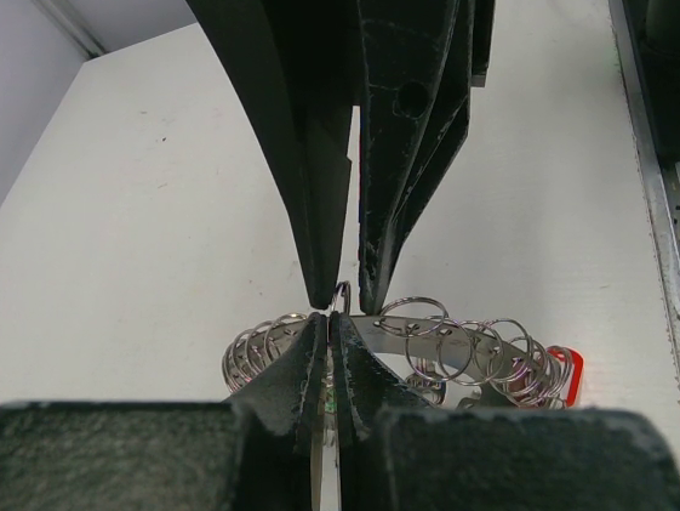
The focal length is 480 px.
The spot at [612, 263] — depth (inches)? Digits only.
10.9
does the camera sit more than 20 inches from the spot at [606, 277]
no
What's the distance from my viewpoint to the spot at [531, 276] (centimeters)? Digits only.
29.1
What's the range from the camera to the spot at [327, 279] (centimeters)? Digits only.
16.5
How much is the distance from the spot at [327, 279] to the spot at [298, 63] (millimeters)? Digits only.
73
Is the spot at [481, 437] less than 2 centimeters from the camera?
no
